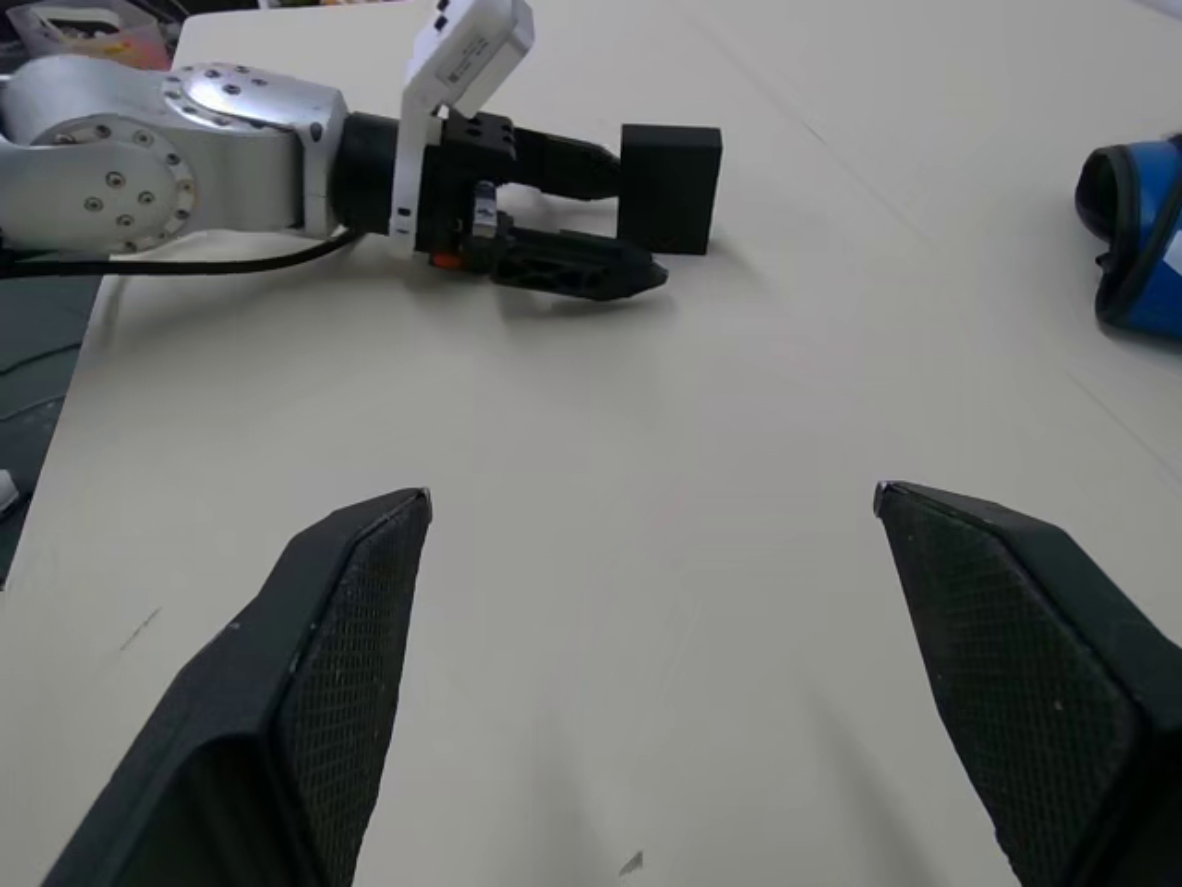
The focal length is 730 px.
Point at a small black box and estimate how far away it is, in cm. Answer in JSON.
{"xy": [671, 165], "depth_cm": 31.5}
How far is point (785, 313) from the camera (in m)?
0.323
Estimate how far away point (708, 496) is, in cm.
25.1
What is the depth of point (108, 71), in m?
0.269
